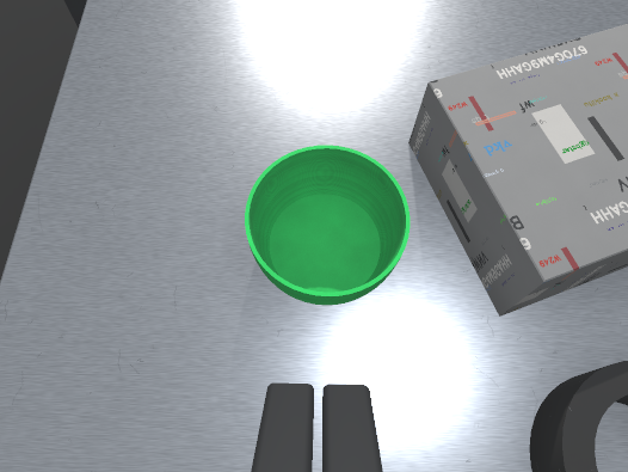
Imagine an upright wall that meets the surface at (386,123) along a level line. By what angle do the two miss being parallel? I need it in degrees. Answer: 90
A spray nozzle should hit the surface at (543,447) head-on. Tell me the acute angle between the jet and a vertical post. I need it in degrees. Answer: 90
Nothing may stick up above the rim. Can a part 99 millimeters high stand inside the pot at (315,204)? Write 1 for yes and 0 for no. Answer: 0
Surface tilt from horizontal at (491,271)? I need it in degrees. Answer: 90
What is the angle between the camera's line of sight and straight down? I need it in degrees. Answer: 22
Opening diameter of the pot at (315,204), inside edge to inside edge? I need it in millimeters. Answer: 102
